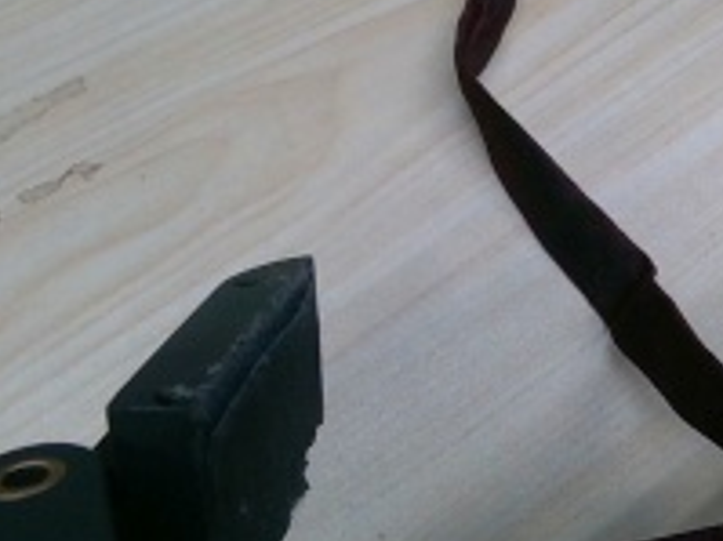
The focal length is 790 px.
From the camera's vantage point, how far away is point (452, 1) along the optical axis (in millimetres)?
197

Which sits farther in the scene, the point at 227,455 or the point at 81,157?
the point at 81,157

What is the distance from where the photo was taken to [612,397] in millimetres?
142

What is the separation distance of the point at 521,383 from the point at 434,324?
0.021 m

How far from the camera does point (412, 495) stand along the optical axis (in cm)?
14.1

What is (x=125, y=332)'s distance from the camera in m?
0.169

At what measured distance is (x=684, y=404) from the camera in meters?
0.137

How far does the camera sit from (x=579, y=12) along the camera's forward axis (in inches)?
7.41

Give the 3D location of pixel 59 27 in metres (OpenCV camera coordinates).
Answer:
(-0.075, -0.062, 0.217)

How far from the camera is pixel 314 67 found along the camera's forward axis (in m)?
0.194

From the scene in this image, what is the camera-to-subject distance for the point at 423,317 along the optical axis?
157 millimetres

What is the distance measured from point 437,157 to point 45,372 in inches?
3.55

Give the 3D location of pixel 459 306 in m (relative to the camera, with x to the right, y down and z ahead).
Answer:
(0.020, 0.007, 0.157)

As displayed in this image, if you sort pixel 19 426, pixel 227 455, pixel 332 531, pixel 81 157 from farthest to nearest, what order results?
1. pixel 81 157
2. pixel 19 426
3. pixel 332 531
4. pixel 227 455

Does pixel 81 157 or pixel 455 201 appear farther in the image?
pixel 81 157

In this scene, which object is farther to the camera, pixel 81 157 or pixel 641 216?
pixel 81 157

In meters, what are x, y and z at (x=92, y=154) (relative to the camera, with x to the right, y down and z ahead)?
(-0.060, -0.027, 0.194)

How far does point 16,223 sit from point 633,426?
0.139m

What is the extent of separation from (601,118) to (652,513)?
3.46 inches

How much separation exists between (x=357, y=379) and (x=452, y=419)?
0.020 metres

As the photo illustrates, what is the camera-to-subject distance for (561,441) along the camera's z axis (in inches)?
5.51

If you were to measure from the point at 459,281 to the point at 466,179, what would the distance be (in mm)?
25

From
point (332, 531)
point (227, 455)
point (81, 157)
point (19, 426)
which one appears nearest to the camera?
point (227, 455)
